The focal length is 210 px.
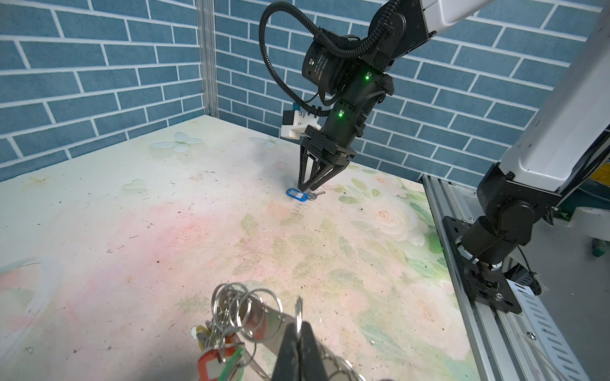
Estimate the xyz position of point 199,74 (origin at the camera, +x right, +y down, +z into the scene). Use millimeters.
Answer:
(-305, -390, 667)

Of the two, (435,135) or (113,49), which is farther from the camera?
(435,135)

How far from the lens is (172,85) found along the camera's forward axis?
1.945 feet

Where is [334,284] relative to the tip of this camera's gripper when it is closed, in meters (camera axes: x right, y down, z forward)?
(0.053, 0.048, 0.202)

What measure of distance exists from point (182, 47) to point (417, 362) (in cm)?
80.6

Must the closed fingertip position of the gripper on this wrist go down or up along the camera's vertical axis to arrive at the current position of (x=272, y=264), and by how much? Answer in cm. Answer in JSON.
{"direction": "down", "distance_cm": 2.4}

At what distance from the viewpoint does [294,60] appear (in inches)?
23.59

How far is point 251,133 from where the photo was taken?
652mm

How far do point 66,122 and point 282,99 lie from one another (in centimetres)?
49.6

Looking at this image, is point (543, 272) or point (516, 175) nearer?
point (516, 175)

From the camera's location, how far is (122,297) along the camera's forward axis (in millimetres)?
239

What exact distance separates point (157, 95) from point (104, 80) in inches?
4.87

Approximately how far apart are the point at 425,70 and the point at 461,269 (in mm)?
437

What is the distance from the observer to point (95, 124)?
0.453 meters

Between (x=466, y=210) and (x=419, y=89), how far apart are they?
304 mm

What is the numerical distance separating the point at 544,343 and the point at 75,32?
2.834ft

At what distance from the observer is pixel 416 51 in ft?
1.657

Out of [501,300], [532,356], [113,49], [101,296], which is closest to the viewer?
[101,296]

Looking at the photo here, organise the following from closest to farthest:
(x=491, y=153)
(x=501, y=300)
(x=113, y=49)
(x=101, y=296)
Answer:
(x=101, y=296), (x=501, y=300), (x=113, y=49), (x=491, y=153)

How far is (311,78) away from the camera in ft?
1.057

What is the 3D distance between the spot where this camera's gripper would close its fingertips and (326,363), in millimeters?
97

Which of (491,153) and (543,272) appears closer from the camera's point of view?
(543,272)

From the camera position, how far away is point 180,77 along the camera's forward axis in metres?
0.610

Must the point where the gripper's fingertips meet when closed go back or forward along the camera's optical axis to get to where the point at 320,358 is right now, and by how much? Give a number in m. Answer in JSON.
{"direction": "back", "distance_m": 0.022}

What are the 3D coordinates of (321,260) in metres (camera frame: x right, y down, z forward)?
(0.037, 0.074, 0.325)

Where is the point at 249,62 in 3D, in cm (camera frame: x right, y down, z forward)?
(-14.2, -40.8, 64.1)

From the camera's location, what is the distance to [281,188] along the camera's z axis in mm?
451
